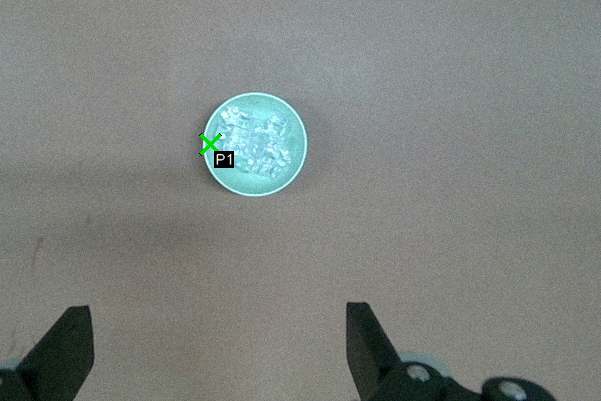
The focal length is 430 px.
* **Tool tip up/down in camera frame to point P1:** up
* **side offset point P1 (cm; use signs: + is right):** -3.5
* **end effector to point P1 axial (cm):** 42.0
